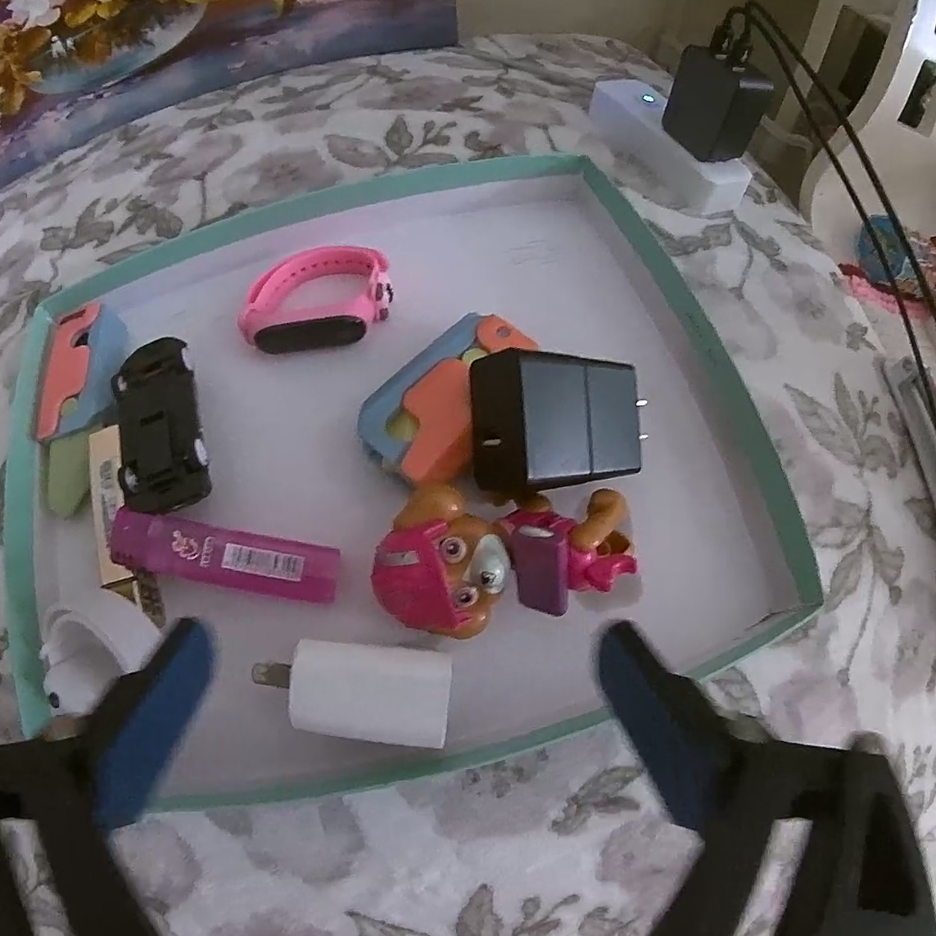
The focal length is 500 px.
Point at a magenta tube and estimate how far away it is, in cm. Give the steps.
Position in the image: (227, 553)
Opposite edges: (218, 586), (229, 529)
Apparent size = sqrt((229 - 218)^2 + (586 - 529)^2) = 58 px
True size ≈ 1.9 cm
Depth = focal length * true size / apparent size = 500 * 1.9 / 58 = 16.4 cm
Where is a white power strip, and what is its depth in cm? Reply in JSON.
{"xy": [669, 141], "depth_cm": 21.8}
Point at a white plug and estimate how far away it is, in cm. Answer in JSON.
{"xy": [372, 692], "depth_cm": 12.3}
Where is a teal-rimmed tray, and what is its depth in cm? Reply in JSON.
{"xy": [661, 248], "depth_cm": 18.2}
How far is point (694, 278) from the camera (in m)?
0.214
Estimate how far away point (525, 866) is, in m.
0.137
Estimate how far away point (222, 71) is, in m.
0.300
